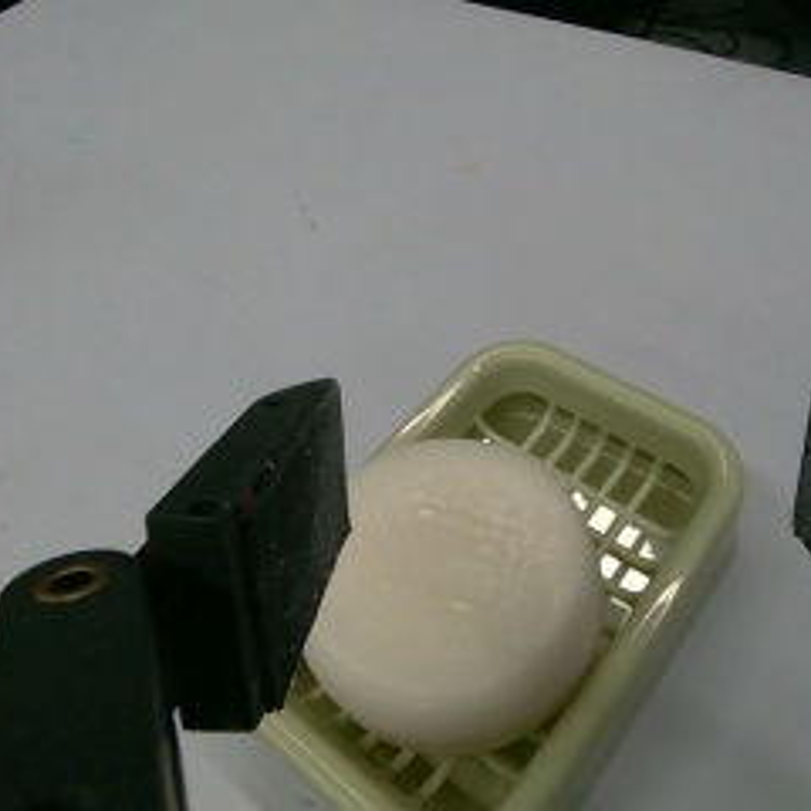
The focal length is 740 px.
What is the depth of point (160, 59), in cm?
40.2
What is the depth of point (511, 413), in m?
0.215
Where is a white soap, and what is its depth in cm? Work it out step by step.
Position in the image: (457, 593)
Edges: (423, 752), (507, 449)
Span in the image = √((507 - 423)² + (752 - 449)²) = 314 px
Actual span ≈ 6.4 cm
Distance from the camera = focal length · actual span / span in the image = 740 · 6.4 / 314 = 15.1 cm
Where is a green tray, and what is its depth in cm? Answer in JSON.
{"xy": [677, 457], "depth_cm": 19.0}
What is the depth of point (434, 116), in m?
0.341
